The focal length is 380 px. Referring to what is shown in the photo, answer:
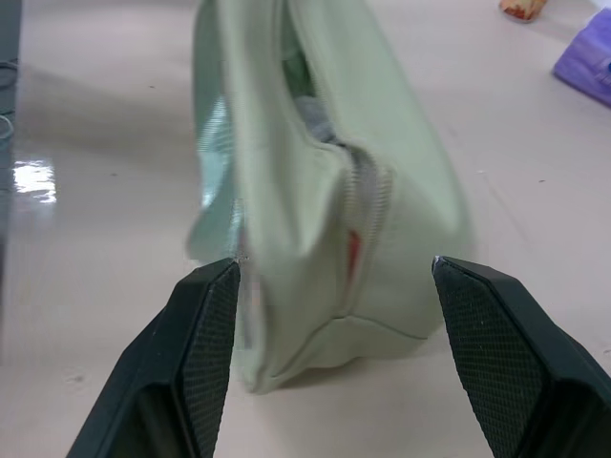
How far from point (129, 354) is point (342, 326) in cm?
8.6

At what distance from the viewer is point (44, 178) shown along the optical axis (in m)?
0.29

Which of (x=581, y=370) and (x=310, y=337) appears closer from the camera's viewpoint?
(x=581, y=370)

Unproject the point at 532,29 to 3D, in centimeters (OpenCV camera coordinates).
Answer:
(30.7, -26.5, 49.4)

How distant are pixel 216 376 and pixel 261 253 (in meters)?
0.04

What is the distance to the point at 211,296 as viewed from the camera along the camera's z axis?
0.251 ft

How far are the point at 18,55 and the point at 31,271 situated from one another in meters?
0.24

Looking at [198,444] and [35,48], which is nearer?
[198,444]

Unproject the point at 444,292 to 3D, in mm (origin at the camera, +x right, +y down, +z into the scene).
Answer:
(38, 17, 99)

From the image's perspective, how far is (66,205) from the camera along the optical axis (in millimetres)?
275

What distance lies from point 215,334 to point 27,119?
0.34 m

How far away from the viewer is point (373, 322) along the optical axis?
137mm

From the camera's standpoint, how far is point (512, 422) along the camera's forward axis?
68 mm

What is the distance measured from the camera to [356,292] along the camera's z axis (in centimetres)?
12.8

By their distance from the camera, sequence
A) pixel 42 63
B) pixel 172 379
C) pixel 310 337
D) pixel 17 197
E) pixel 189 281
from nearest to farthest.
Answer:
1. pixel 172 379
2. pixel 189 281
3. pixel 310 337
4. pixel 17 197
5. pixel 42 63

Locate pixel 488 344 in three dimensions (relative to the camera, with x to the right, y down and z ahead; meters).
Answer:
(0.038, 0.023, 0.075)

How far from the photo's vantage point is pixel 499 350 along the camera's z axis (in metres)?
0.07

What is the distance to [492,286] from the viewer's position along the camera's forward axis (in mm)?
77

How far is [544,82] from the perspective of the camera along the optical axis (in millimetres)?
423

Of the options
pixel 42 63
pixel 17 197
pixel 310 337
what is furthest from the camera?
pixel 42 63

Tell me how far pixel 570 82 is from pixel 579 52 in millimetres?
32
